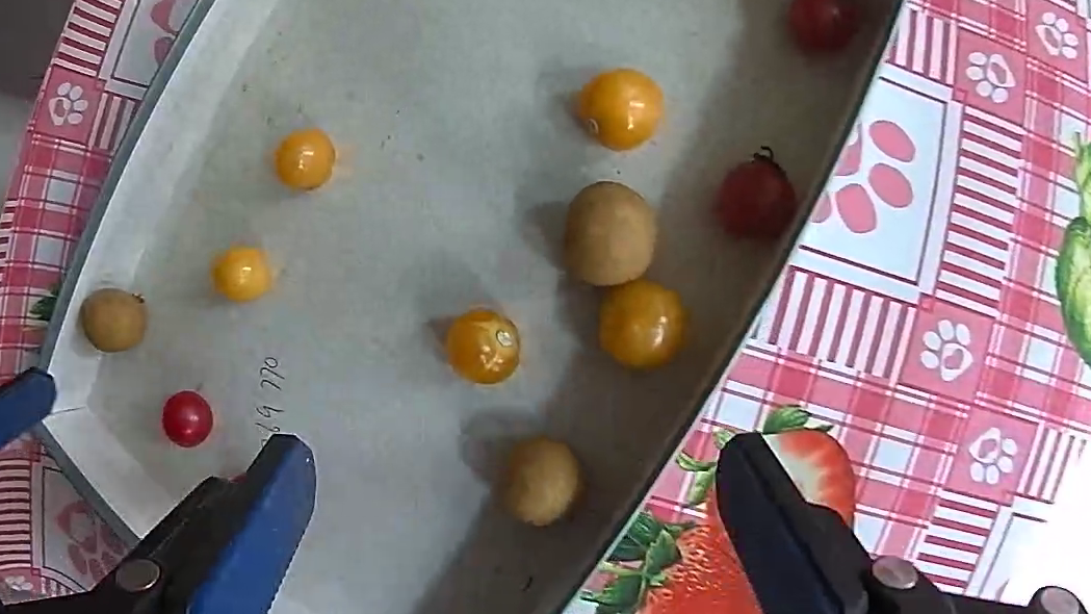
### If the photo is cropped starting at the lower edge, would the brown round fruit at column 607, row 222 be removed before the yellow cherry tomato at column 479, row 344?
no

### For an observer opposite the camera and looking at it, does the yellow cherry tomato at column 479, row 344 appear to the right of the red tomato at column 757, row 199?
yes

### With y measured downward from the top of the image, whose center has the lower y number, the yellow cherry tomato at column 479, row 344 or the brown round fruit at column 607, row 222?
the brown round fruit

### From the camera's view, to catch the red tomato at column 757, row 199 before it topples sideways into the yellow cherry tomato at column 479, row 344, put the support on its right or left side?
left

